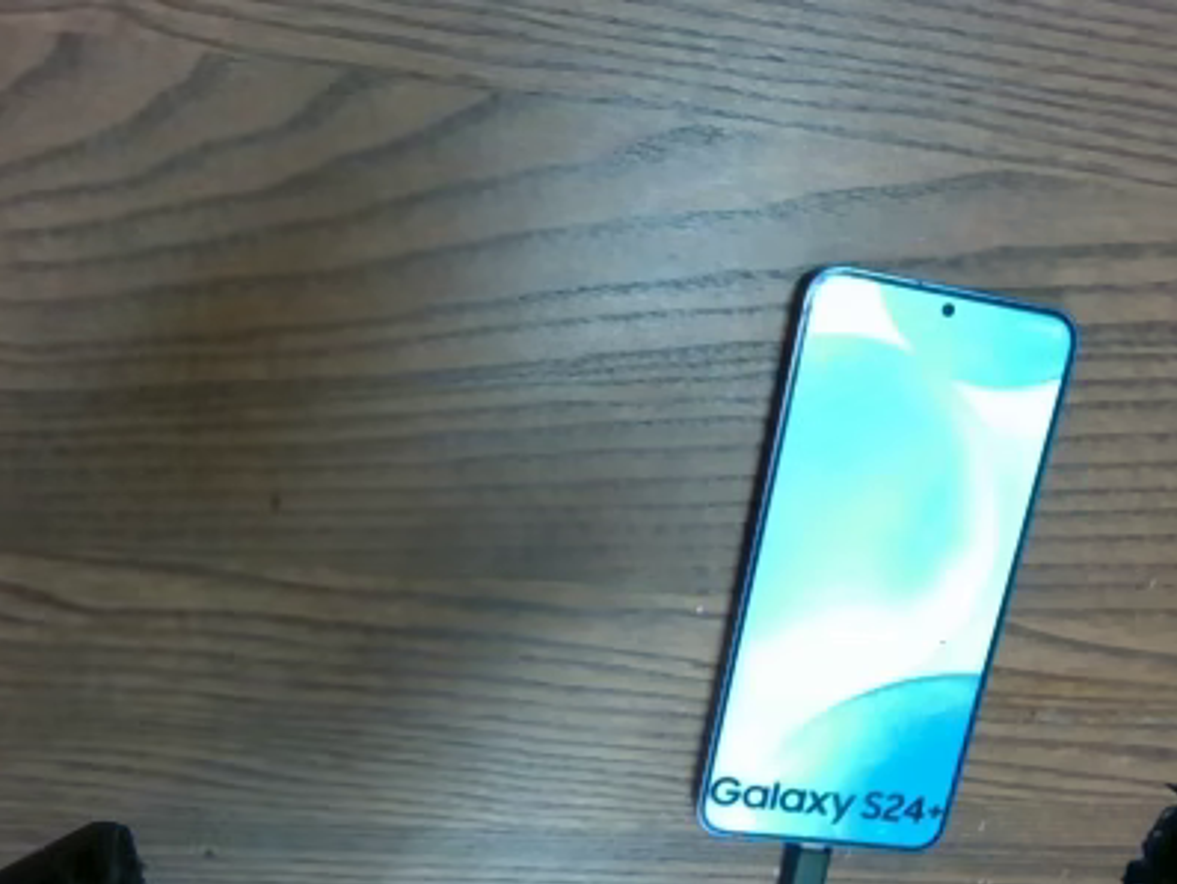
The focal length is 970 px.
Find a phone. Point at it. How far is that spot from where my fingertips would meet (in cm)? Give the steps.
Where the fingertips would meet: pixel (606, 877), depth ~ 9.5 cm
Phone: pixel (887, 565), depth ~ 25.9 cm
Ahead = object depth - fingertip depth = 25.9 - 9.5 = 16.4 cm
Right of the fingertips ~ 7.4 cm
Down from the fingertips ~ -2.6 cm
Straight-line distance = sqrt(ahead**2 + right**2 + down**2) = sqrt(16.4**2 + 7.4**2 + (-2.6)**2) = 18.2 cm
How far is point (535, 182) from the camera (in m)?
0.23
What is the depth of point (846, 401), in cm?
24.7
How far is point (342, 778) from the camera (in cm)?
26.3
